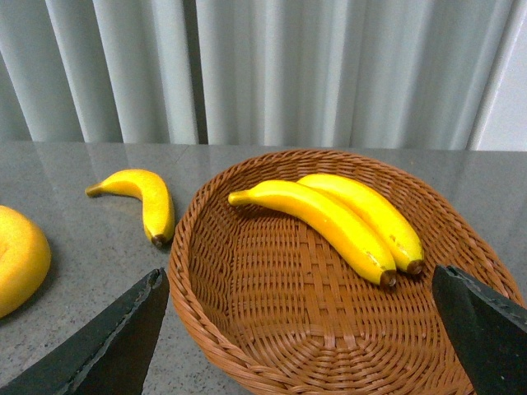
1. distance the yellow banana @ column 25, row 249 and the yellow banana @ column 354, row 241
302 mm
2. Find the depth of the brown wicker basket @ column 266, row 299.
282 mm
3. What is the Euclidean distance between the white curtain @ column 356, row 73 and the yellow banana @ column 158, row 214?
441 mm
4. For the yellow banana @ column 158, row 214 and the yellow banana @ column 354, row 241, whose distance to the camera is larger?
the yellow banana @ column 158, row 214
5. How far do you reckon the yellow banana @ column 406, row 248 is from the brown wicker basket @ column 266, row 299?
137 mm
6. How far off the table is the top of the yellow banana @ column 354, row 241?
57 mm
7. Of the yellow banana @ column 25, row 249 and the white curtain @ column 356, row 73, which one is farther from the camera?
the white curtain
